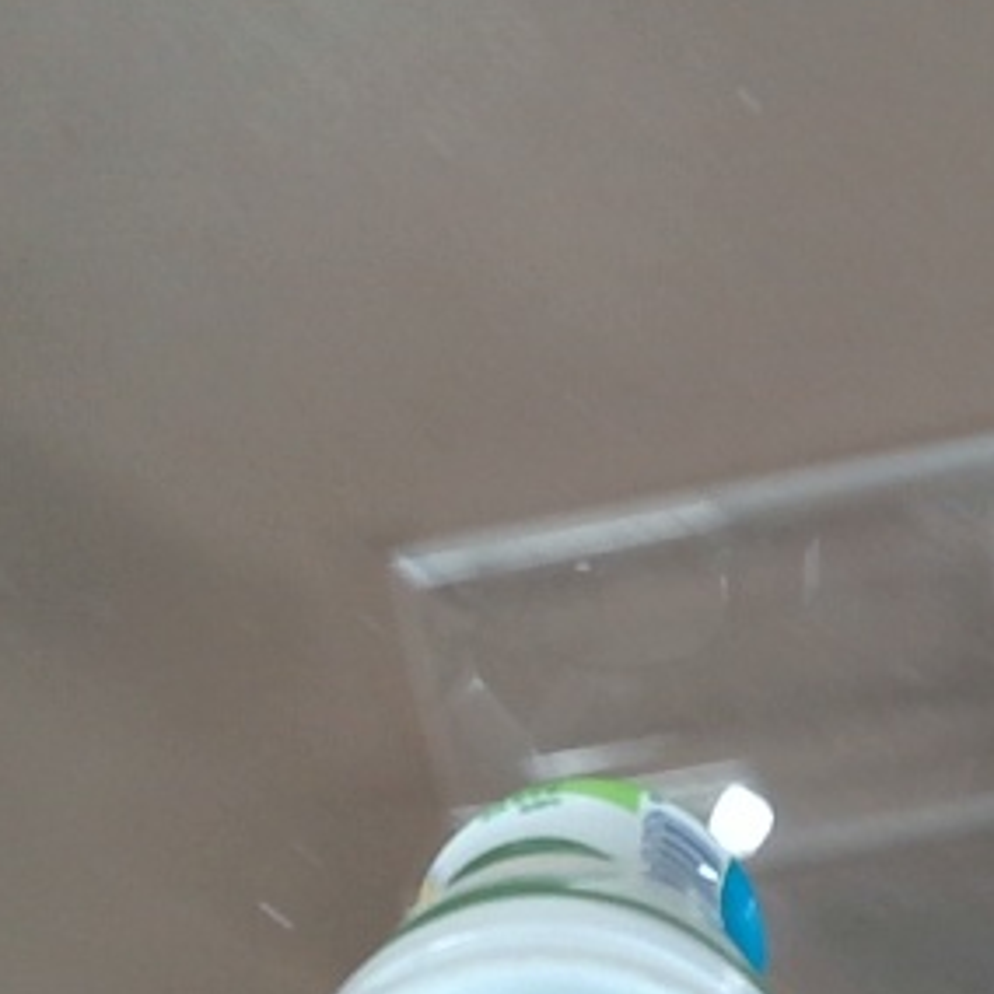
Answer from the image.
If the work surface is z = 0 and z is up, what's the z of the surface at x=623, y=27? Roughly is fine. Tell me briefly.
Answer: It's 0 cm up.
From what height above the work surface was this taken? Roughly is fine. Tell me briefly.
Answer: It's 39 cm up.
